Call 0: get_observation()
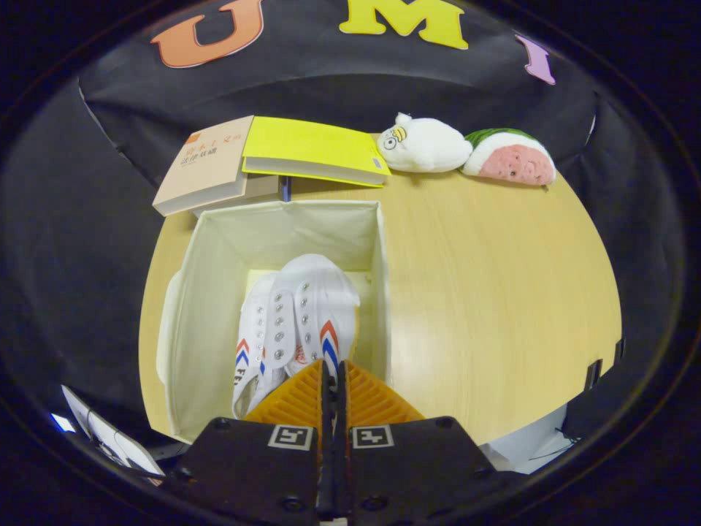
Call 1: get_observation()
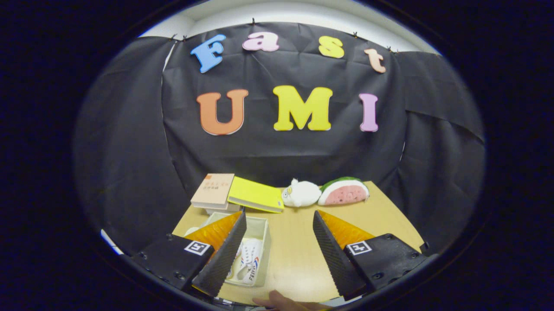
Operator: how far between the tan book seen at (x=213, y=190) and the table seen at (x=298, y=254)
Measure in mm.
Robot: Between the tan book seen at (x=213, y=190) and the table seen at (x=298, y=254), the distance is 459 mm.
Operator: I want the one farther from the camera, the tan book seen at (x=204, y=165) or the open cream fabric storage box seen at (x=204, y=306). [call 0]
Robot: Between the tan book seen at (x=204, y=165) and the open cream fabric storage box seen at (x=204, y=306), the one lying at greater depth is the tan book.
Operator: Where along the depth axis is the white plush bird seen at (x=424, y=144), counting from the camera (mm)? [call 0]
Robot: The estimated depth of the white plush bird seen at (x=424, y=144) from the camera is 366 mm.
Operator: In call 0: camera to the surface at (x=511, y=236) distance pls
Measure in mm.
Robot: The camera's distance to the surface at (x=511, y=236) comes out to 385 mm.
